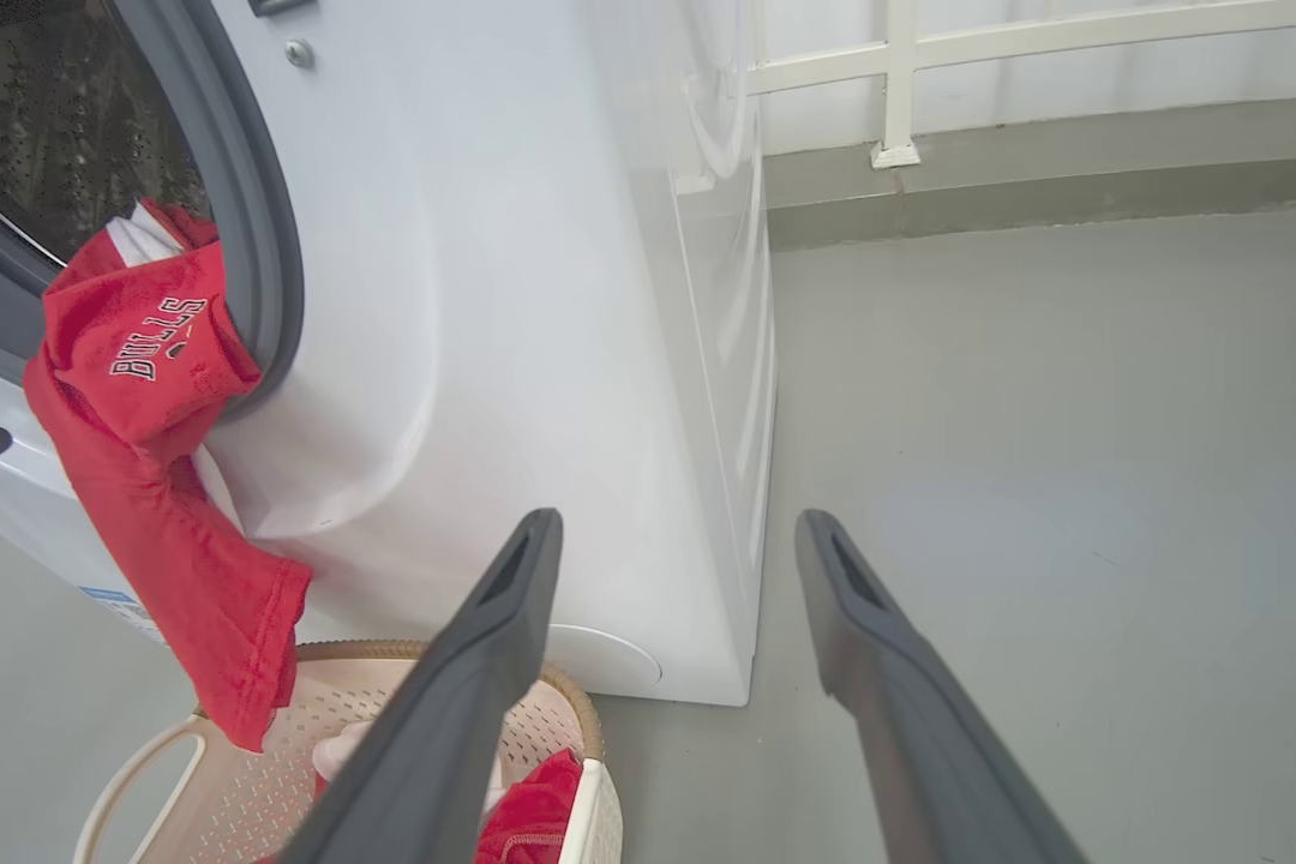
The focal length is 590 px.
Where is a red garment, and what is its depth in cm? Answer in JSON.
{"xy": [139, 367], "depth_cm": 28.4}
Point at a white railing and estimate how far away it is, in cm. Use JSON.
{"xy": [892, 58], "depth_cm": 80.5}
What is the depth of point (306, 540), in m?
0.347
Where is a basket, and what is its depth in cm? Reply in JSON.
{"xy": [241, 799], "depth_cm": 36.8}
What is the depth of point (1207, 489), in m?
0.479
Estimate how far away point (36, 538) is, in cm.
42.5
